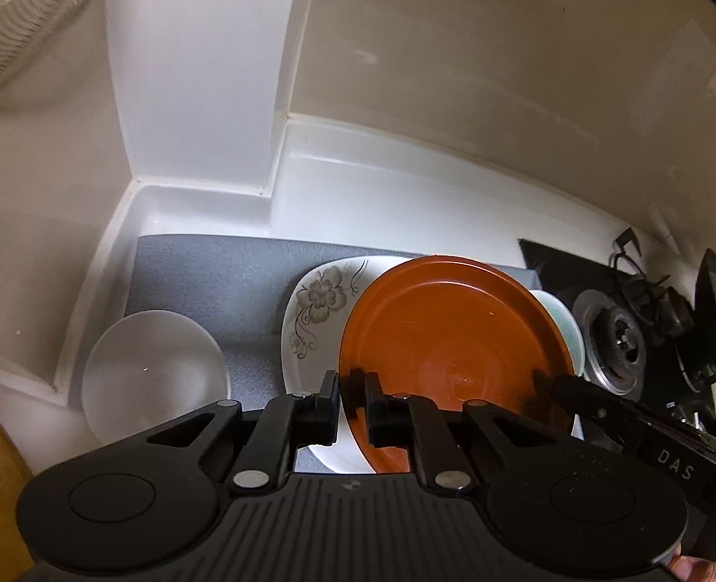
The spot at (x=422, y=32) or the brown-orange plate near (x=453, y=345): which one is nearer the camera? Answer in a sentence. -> Of the spot at (x=422, y=32) and the brown-orange plate near (x=453, y=345), the camera is closer to the brown-orange plate near (x=453, y=345).
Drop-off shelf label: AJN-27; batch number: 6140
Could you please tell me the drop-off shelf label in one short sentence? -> The drop-off shelf label is AJN-27.
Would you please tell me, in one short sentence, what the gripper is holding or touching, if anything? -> The gripper appears to be holding the brown-orange plate by its rim.
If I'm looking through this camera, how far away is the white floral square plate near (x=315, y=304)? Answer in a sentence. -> The image puts the white floral square plate near (x=315, y=304) at a depth of 30.4cm.
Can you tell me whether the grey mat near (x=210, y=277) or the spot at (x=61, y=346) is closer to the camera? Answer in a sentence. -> Between the grey mat near (x=210, y=277) and the spot at (x=61, y=346), the one more in the foreground is the spot at (x=61, y=346).
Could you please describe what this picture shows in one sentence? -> A black gripper reaches over a kitchen counter where a brown-orange plate, a white plate with a floral pattern and a round whitish dish sit on a grey mat, with a black stove to the right.
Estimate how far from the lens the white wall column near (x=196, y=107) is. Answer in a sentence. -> From the look of it, the white wall column near (x=196, y=107) is 24.5cm from the camera.
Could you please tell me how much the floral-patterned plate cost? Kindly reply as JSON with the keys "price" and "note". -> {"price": null, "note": "The price of the plate cannot be determined from the photo."}
